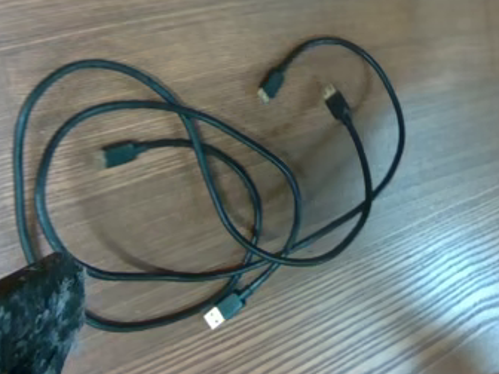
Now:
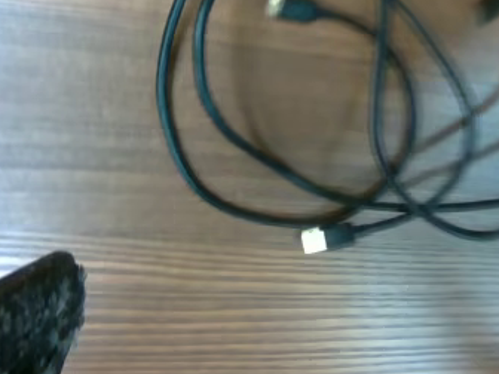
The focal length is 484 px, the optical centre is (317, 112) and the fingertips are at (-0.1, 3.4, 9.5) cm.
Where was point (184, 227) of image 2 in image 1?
[101, 360]
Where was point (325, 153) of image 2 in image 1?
[193, 246]
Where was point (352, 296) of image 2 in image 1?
[268, 340]
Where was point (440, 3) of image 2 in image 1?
[232, 96]
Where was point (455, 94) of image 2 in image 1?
[274, 156]
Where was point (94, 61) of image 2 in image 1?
out of view
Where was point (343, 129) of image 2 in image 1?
[200, 221]
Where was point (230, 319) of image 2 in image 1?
out of view
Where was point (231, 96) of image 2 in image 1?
[95, 240]
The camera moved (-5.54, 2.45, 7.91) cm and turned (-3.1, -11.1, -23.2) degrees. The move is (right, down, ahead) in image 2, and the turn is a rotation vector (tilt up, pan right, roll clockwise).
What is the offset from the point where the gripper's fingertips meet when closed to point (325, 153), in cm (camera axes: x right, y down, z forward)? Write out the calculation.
Match in image 1: (193, 246)
Lens distortion: small
Corrected for the turn = (193, 246) rotated by (3.1, 11.1, 23.2) degrees = (253, 176)
Disparity in x = 253 - 325 = -72 px
Pixels from centre = 253 - 317 = -64 px
Depth = (focal length × move right - pixels from centre × move ahead) / disparity = (484 × (-5.54) - (-64) × 7.91) / (-72) = (-2681.36 - (-506.24)) / (-72) = -2175.12 / (-72) = 30.2 cm
Right of the camera = (x - centre x) × depth / focal length = (325 - 317) × 30.2 / 484 = 0.5 cm
Down from the camera = (y - centre y) × depth / focal length = (153 - 112) × 30.2 / 484 = 2.6 cm
From the fingertips = (right, down, depth) - fingertips = (0.5, 2.6, 30.2) - (-0.1, 3.4, 9.5) = (0.6, -0.8, 20.7) cm
Would the fingertips close on that exact spot? no
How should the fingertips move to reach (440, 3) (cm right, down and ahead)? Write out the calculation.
Match in image 1: (232, 96)
Lens distortion: small
Corrected for the turn = (232, 96) rotated by (3.1, 11.1, 23.2) degrees = (342, 57)
Disparity in x = 342 - 440 = -98 px
Pixels from centre = 342 - 317 = 25 px
Depth = (focal length × move right - pixels from centre × move ahead) / disparity = (484 × (-5.54) - 25 × 7.91) / (-98) = (-2681.36 - 197.75) / (-98) = -2879.11 / (-98) = 29.4 cm
Right of the camera = (x - centre x) × depth / focal length = (440 - 317) × 29.4 / 484 = 7.5 cm
Down from the camera = (y - centre y) × depth / focal length = (3 - 112) × 29.4 / 484 = -6.6 cm
From the fingertips = (right, down, depth) - fingertips = (7.5, -6.6, 29.4) - (-0.1, 3.4, 9.5) = (7.6, -10.0, 19.9) cm
Would the fingertips close on that exact spot? no
